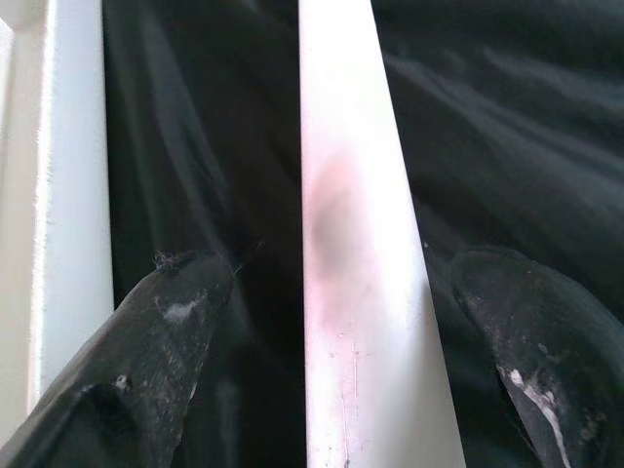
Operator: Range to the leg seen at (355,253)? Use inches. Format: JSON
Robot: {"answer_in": 4.3}
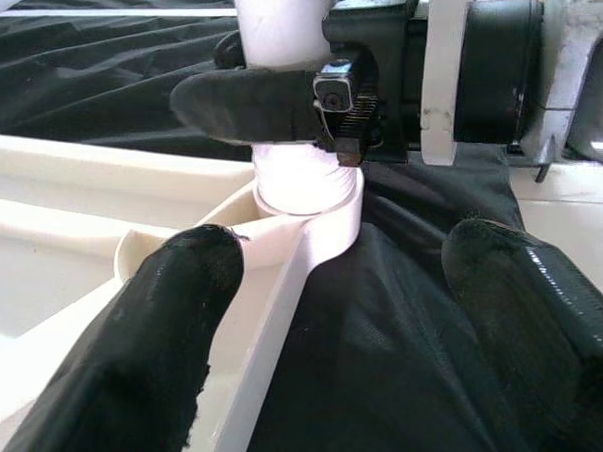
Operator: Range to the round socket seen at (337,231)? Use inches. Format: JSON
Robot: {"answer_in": 8.7}
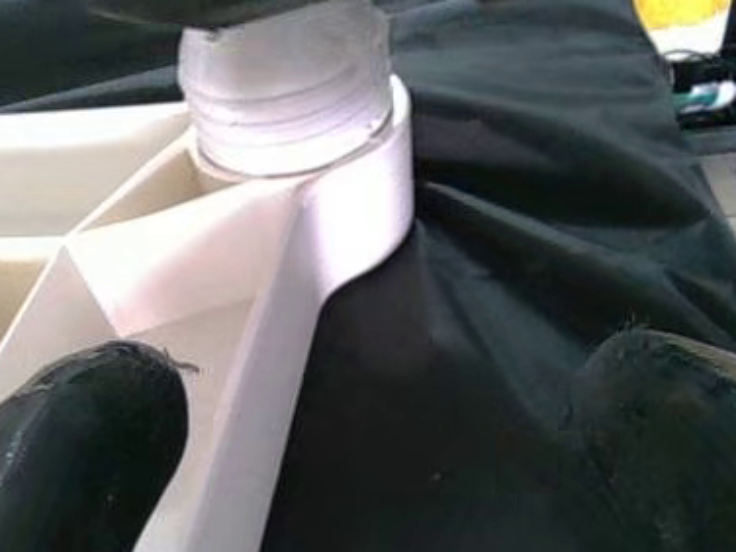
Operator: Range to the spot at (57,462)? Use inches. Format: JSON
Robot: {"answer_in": 2.6}
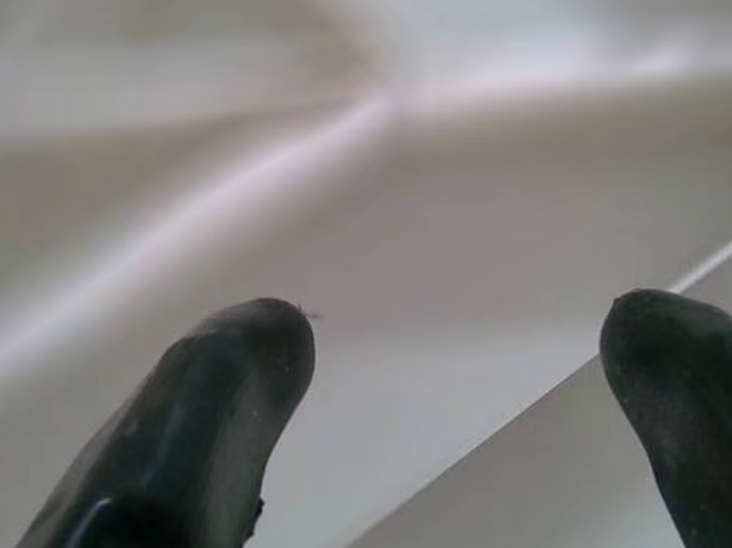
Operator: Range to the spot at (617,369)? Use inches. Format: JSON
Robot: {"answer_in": 3.6}
